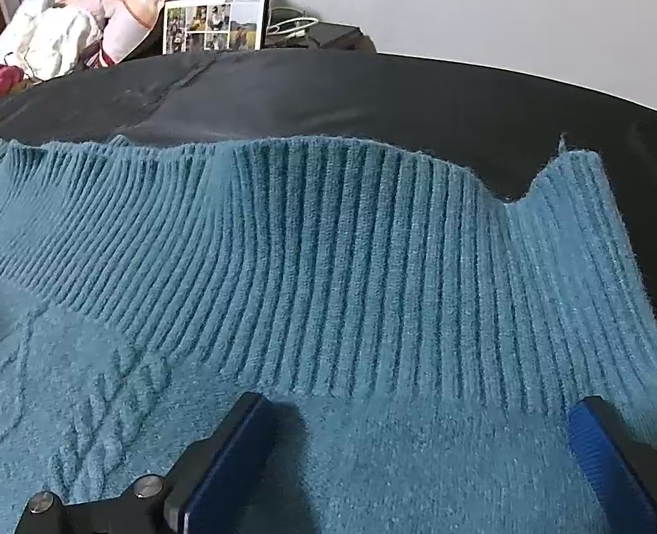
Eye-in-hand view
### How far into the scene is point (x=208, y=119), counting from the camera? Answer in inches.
It's 10in away.

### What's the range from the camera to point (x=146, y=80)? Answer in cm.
It's roughly 32cm from the lens.

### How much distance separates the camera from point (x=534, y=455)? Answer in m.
Estimated at 0.09m.

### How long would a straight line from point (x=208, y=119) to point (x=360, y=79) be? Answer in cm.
~10cm

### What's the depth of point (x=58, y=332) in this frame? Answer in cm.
Its depth is about 14cm.

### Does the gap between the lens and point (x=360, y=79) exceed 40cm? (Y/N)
N

